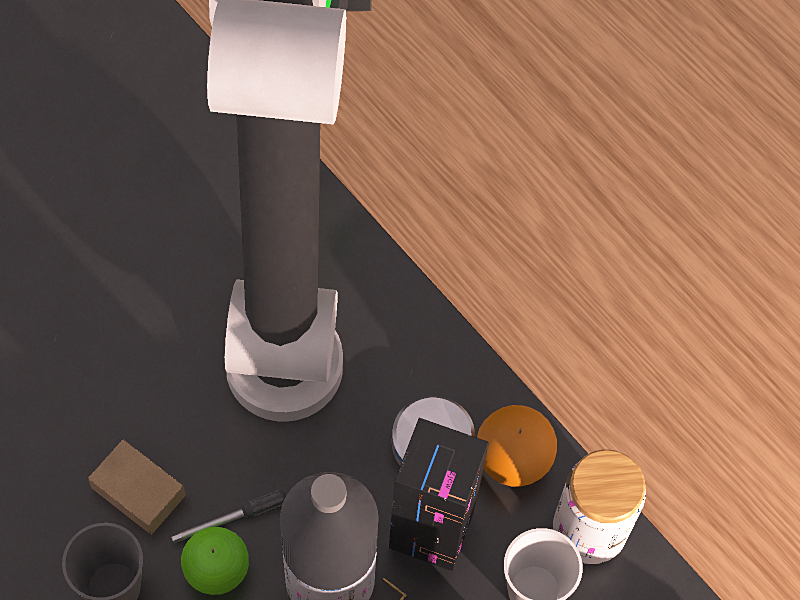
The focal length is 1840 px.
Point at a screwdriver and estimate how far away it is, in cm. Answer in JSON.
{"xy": [245, 511], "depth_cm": 186.3}
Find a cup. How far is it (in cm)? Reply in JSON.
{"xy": [542, 566], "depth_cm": 185.6}
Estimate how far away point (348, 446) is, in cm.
191.1
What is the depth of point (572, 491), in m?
1.747
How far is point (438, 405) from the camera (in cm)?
189.5
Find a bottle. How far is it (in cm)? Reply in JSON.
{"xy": [329, 539], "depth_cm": 159.7}
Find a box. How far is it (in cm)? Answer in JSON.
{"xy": [436, 493], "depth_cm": 166.9}
